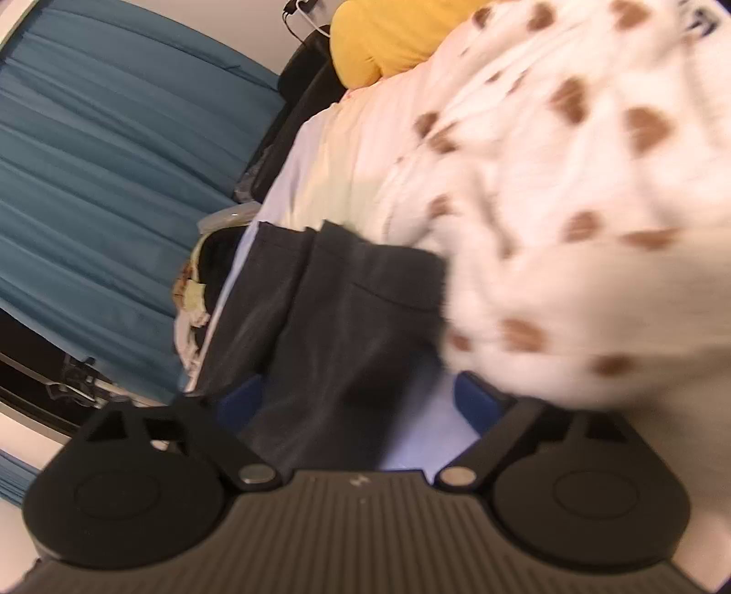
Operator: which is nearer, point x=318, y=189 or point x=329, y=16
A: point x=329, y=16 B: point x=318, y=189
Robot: B
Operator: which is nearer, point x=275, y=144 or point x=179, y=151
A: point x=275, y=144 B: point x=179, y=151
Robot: A
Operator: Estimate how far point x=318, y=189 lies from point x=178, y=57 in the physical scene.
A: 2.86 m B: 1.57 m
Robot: B
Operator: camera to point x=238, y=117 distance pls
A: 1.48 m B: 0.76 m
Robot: A
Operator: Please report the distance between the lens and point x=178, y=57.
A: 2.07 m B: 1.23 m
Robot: B
